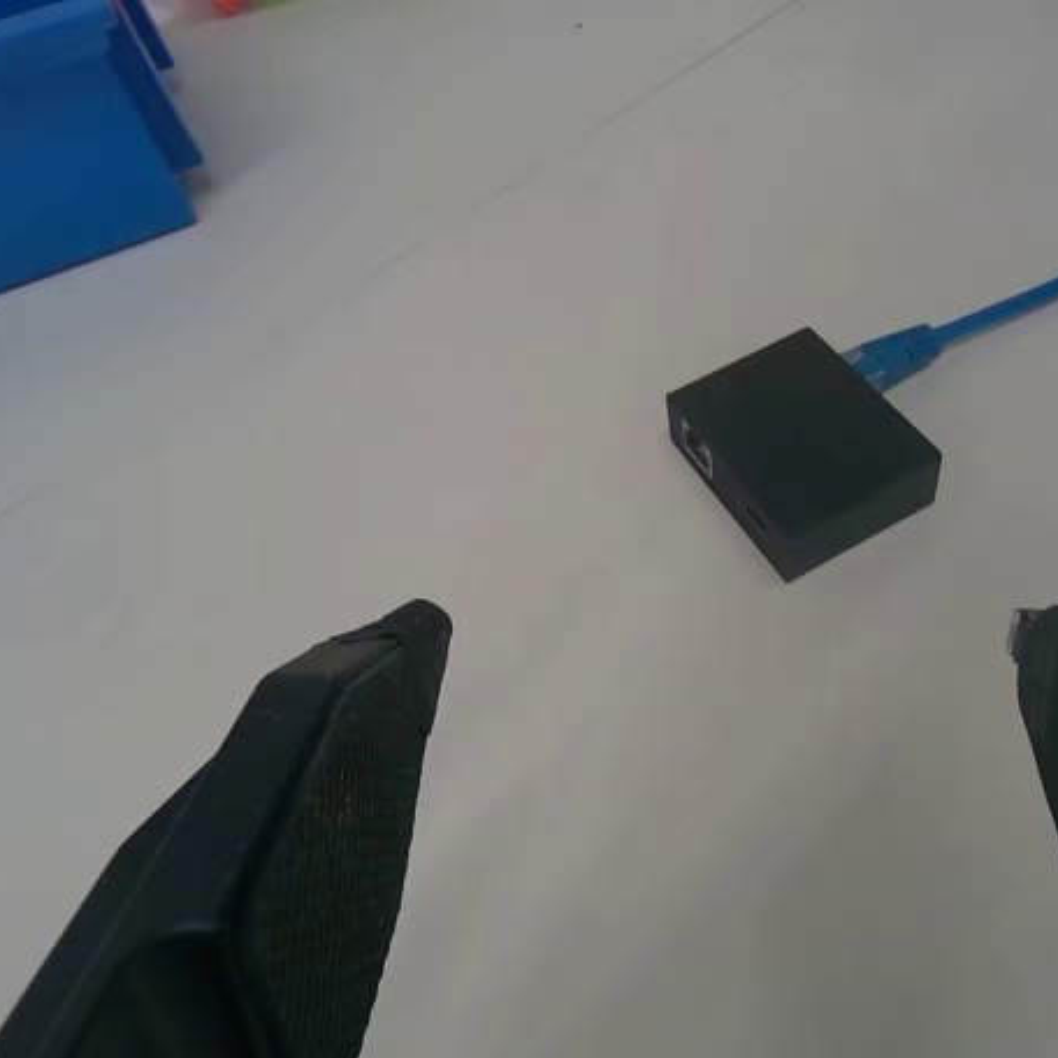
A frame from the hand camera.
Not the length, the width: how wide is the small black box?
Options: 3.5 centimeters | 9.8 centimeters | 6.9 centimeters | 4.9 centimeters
4.9 centimeters
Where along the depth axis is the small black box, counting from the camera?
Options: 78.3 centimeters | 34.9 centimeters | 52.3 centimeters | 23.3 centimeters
23.3 centimeters
